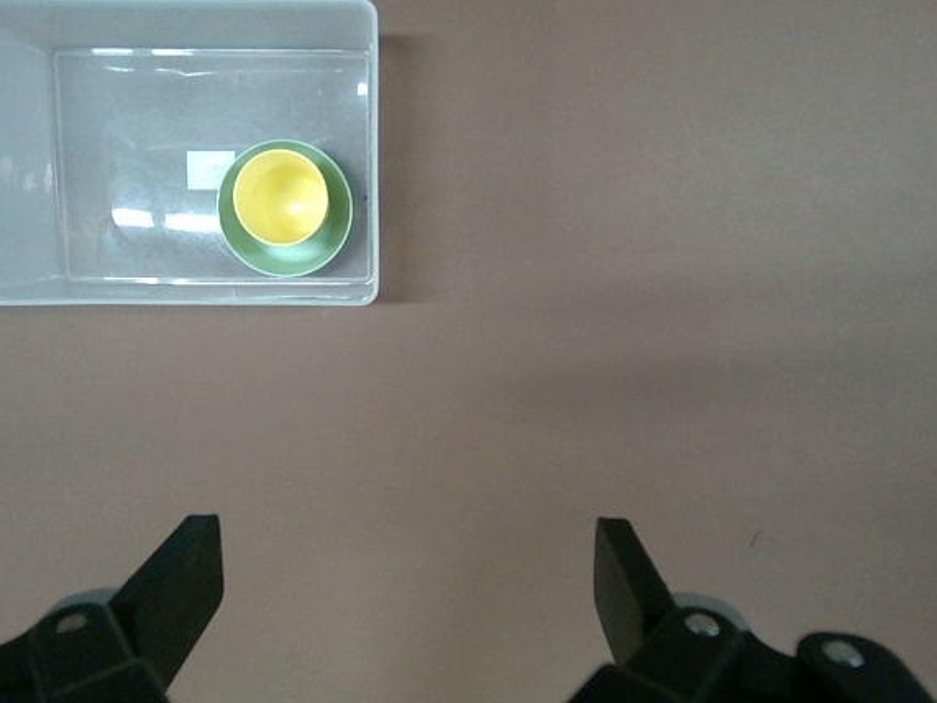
Q1. After a top-bottom mirror of this image, would the cup sit in the right or left half? Answer in JSON.
A1. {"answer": "left"}

Q2. Which direction, left or right, would you tug the cup to get it farther from the middle of the image? Answer in JSON.
A2. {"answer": "left"}

